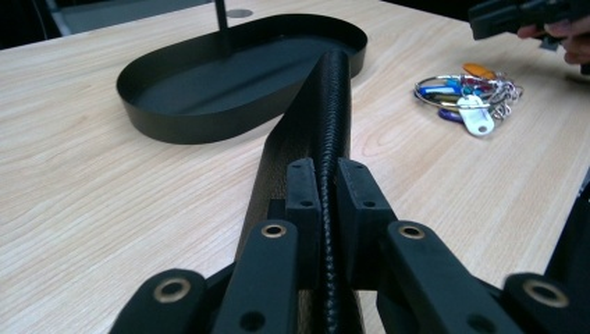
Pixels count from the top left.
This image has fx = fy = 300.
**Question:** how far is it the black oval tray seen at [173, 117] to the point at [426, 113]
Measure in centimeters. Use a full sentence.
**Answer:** Taking depth into account, the black oval tray seen at [173, 117] and the point at [426, 113] are 23.9 cm apart.

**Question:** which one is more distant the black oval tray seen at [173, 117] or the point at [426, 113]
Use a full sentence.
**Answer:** Checking the black oval tray seen at [173, 117] against the point at [426, 113], the farther from the camera turns out to be the point at [426, 113].

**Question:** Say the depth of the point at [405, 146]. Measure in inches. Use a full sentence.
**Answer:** From where the picture was taken, the point at [405, 146] is about 10.4 in away.

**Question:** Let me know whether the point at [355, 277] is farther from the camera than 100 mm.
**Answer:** No.

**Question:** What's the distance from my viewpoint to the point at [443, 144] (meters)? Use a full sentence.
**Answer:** From where the picture was taken, the point at [443, 144] is about 0.269 m away.

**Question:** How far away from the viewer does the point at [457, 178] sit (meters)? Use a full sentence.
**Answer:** In camera coordinates, the point at [457, 178] has a depth of 0.238 m.

